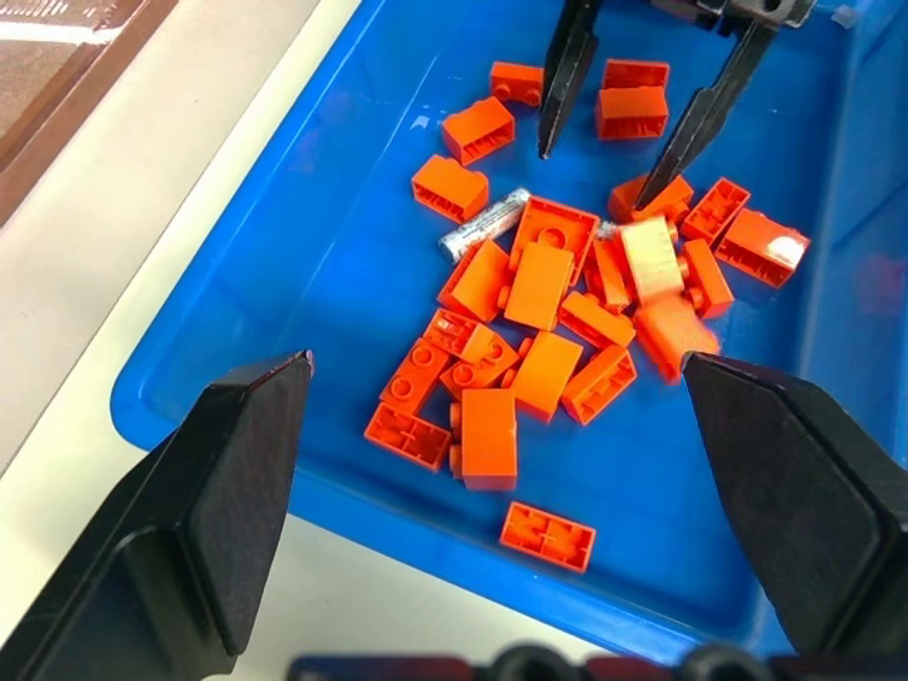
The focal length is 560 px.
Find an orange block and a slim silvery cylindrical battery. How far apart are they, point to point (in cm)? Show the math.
Orange block: at (477, 131), depth ≈ 26.0 cm
Slim silvery cylindrical battery: at (502, 213), depth ≈ 24.0 cm
Gap in the image plane ≈ 4.4 cm
Depth gap = 26.0 - 24.0 = 2.0 cm
Straight-line distance = sqrt(gap in the image plane^2 + depth gap^2) = sqrt(4.4^2 + 2.0^2) = 4.8 cm
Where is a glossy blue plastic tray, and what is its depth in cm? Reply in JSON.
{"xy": [319, 258], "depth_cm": 25.0}
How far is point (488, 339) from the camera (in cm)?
20.8
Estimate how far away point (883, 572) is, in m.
0.06
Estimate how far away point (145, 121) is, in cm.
29.3
